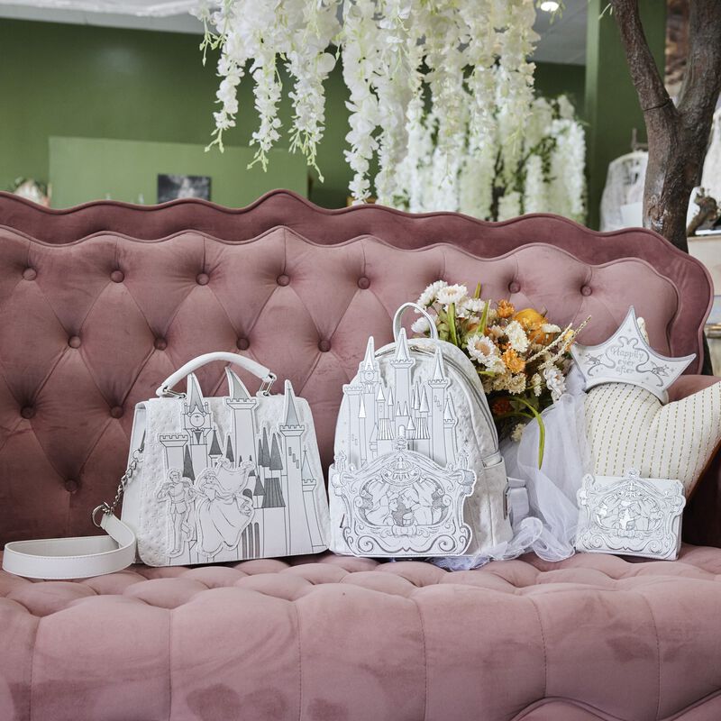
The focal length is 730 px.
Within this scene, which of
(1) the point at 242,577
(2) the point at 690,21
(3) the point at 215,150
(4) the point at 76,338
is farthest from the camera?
(3) the point at 215,150

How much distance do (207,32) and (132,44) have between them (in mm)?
4723

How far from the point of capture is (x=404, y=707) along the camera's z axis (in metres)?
0.83

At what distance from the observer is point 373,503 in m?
1.22

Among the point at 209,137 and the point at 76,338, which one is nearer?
the point at 76,338

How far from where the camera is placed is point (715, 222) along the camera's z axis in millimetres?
2619

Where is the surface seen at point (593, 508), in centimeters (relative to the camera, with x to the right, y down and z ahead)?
(41, 26, 128)

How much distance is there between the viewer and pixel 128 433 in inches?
56.9

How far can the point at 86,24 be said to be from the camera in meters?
5.77

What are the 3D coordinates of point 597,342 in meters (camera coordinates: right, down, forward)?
(0.53, -0.04, 1.64)

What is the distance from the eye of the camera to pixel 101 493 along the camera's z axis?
1.41 meters

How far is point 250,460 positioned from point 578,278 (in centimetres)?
88

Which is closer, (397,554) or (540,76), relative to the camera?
(397,554)

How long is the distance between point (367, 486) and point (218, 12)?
1090mm

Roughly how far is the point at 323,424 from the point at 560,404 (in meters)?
0.47

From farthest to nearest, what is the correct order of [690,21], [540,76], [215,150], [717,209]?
[540,76] > [215,150] > [717,209] > [690,21]

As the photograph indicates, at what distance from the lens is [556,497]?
53.0 inches

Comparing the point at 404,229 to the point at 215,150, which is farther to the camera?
the point at 215,150

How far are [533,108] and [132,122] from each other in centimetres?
320

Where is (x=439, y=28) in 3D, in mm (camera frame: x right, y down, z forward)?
(174, -732, 1619)

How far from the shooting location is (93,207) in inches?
61.2

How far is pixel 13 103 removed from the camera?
5.68 metres

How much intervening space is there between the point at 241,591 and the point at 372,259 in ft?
2.89
